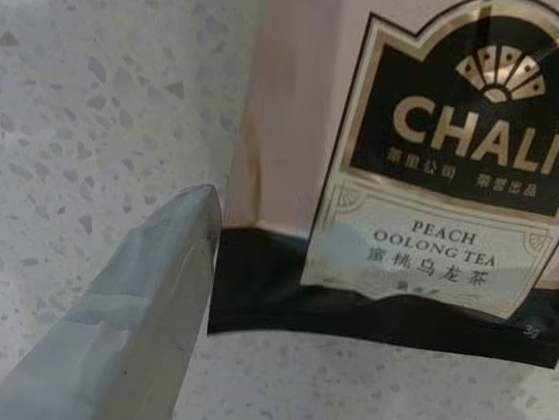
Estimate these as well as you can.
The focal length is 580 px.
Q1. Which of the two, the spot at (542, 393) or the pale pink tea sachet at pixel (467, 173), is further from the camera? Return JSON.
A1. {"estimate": "spot at (542, 393)"}

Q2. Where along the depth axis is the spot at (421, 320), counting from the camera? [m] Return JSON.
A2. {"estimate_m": 0.131}

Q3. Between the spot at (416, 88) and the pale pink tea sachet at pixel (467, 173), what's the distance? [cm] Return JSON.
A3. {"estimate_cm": 2.0}

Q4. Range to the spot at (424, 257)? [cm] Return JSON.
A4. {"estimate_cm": 12.2}

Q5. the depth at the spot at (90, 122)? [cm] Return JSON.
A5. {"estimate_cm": 13.9}

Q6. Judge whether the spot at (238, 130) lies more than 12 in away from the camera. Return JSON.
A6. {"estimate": false}

